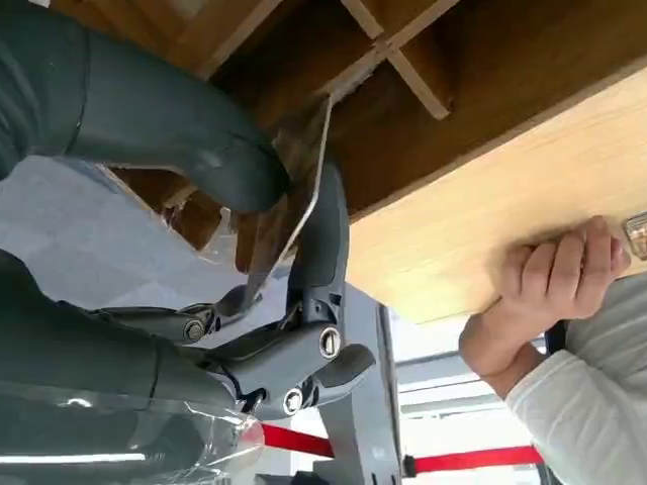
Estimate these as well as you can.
A string stretched from the surface at (644, 224) to the surface at (62, 206) would measure 6.0 feet.
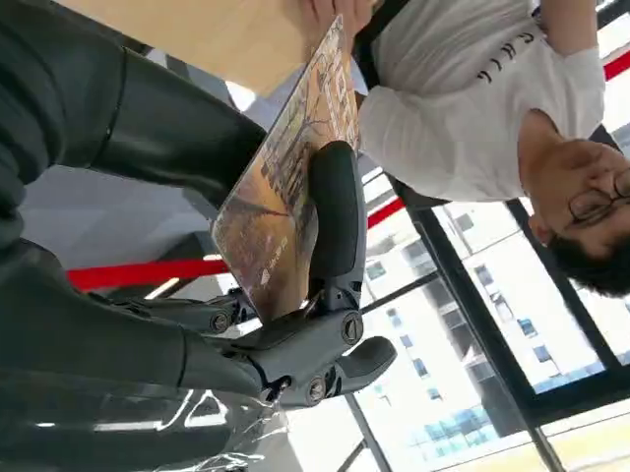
A string stretched from the surface at (385, 44) to the person at pixel (511, 119) would measure 1.0 feet.
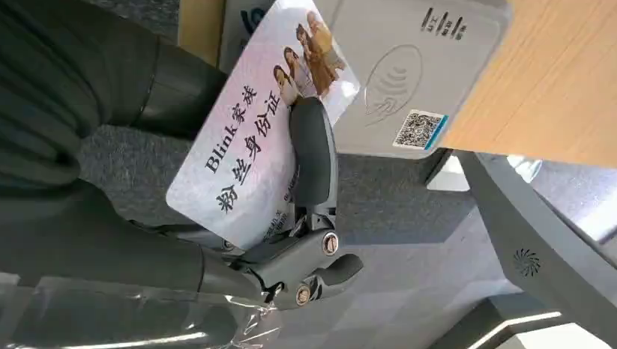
A string stretched from the surface at (292, 320) to the white card sensor at pixel (414, 71) would measure 7.2 feet.
